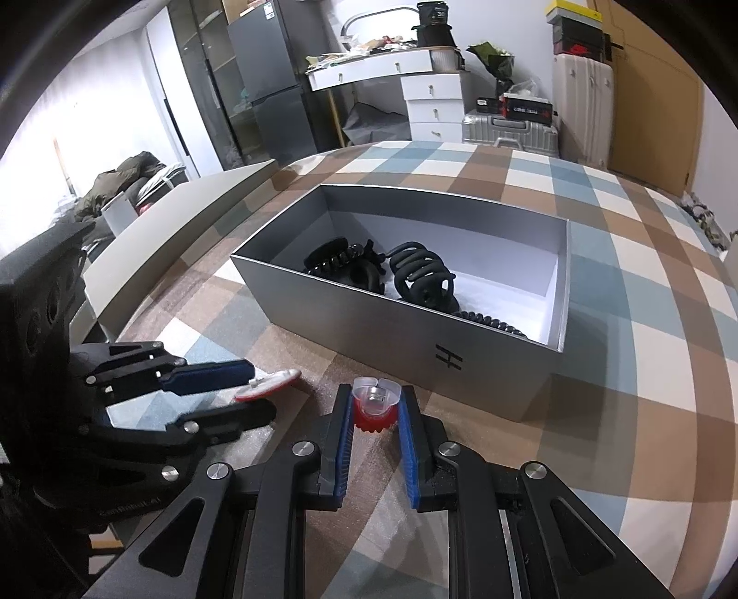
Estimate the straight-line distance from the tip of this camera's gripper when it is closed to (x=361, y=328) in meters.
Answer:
0.034

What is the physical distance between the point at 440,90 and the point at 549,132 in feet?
2.090

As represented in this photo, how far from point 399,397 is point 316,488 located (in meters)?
0.055

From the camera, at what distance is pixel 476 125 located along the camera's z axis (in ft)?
3.435

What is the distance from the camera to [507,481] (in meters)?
0.066

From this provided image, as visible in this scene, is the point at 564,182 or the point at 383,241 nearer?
the point at 383,241

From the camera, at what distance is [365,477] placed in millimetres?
124

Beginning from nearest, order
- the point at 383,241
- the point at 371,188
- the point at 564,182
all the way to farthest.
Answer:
the point at 371,188 → the point at 383,241 → the point at 564,182

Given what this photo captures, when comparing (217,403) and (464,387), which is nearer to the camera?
(464,387)

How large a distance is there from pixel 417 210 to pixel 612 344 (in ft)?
0.531

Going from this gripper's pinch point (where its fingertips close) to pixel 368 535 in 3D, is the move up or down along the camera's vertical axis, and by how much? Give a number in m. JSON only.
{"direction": "down", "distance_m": 0.064}

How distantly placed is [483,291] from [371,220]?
98 millimetres

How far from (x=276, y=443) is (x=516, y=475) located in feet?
0.411

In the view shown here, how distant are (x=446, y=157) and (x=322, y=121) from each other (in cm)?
178.9

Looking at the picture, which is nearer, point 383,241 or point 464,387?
point 464,387

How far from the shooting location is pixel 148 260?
258 mm

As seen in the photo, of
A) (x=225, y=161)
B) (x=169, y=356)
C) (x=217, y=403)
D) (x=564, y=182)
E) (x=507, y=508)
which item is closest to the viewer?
(x=507, y=508)

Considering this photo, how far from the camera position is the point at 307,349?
18.3 cm

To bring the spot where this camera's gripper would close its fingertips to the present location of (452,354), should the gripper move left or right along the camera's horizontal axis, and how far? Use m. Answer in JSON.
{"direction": "right", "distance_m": 0.030}

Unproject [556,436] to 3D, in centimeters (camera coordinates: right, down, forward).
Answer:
(9.3, 6.0, 11.7)

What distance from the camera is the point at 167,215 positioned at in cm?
36.4

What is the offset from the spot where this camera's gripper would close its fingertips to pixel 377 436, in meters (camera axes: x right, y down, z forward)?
(-0.001, 0.023, 0.008)

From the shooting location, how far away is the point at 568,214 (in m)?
0.242

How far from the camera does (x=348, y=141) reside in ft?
5.601

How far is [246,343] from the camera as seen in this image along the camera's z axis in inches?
7.69

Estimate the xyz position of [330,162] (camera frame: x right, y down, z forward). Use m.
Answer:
(-0.082, -0.274, 0.439)

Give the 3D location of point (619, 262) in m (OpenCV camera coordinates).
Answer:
(0.220, -0.052, 0.185)
